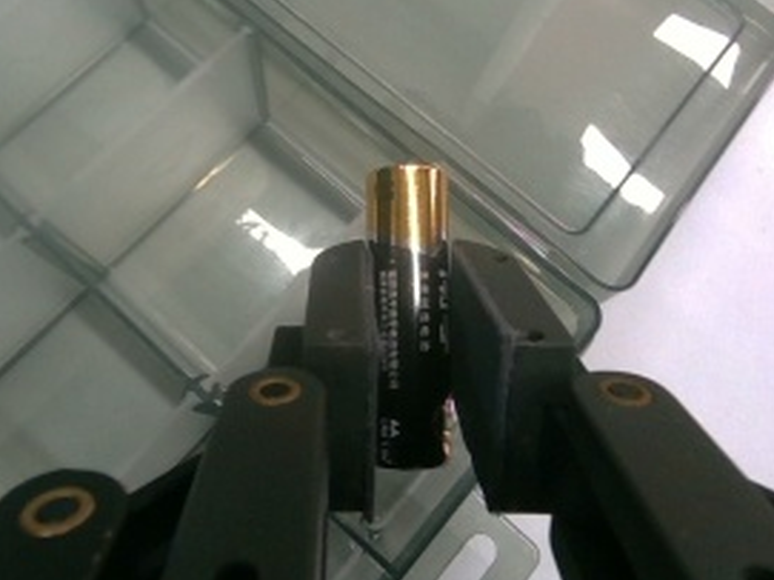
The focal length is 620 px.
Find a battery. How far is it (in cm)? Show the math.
Pixel: (406, 187)
Edges: (406, 164), (406, 467)
Size in the image = 467 - 164 = 303 px
Physical size ≈ 4.5 cm
Distance = focal length * physical size / size in the image = 620 * 4.5 / 303 = 9.2 cm
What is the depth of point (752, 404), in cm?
16.3
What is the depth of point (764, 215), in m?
0.177
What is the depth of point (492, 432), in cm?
7.6
